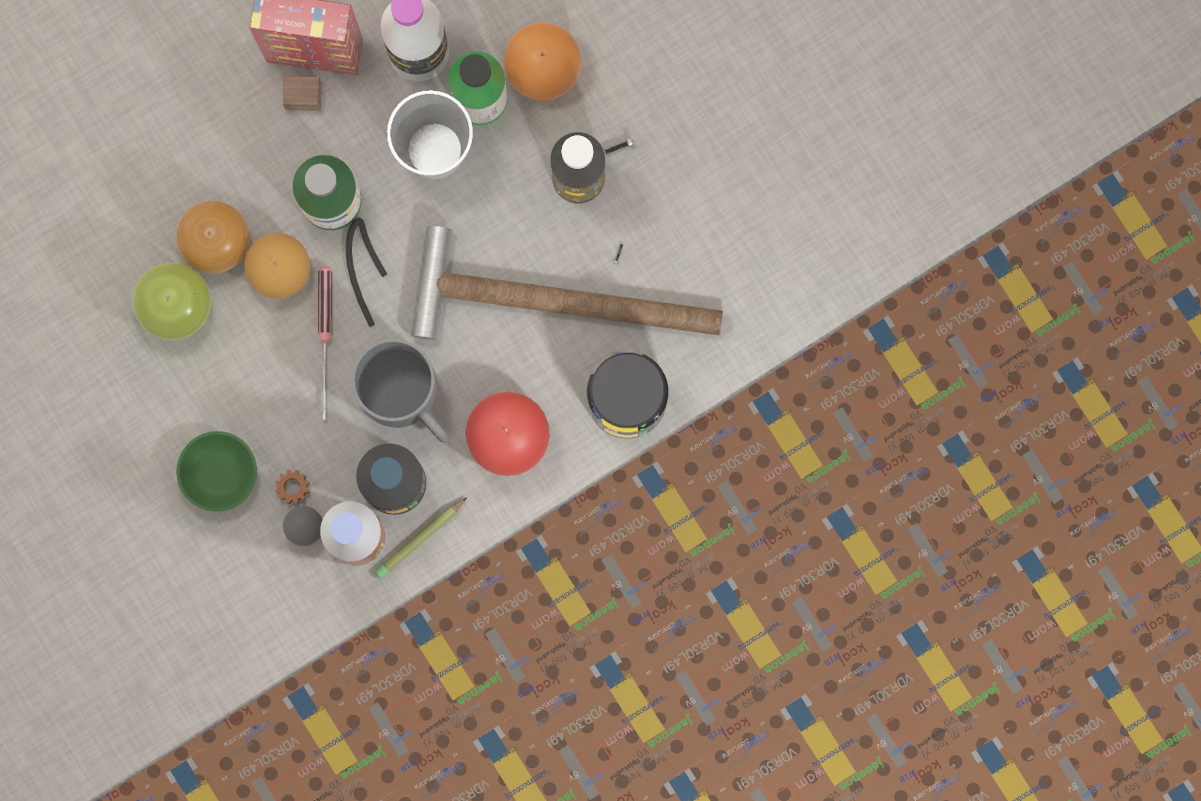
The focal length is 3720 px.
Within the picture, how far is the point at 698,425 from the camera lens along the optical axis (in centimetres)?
429.5

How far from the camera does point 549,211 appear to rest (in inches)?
145.55

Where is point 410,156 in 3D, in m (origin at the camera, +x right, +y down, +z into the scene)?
(-0.189, -0.243, 3.698)

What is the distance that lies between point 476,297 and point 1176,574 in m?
1.04

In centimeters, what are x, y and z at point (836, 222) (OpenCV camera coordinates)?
(23.4, -17.6, 369.6)

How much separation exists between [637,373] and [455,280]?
0.719ft

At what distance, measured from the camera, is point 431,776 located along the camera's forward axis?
4259 mm

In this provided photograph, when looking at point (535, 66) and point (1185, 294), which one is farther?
point (1185, 294)

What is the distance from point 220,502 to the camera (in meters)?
3.66

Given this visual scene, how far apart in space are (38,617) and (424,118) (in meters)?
0.62

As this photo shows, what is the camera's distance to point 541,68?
3640mm

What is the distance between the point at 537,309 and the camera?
3.67 m

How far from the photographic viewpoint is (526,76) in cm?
364.5

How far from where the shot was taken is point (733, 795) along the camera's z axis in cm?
425.7

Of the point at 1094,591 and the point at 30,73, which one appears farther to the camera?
the point at 1094,591

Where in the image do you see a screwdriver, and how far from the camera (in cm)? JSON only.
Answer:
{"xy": [325, 321], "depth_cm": 367.4}

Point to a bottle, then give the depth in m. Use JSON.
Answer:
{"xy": [326, 192], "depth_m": 3.555}

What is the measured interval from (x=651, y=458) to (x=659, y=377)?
72.0 centimetres
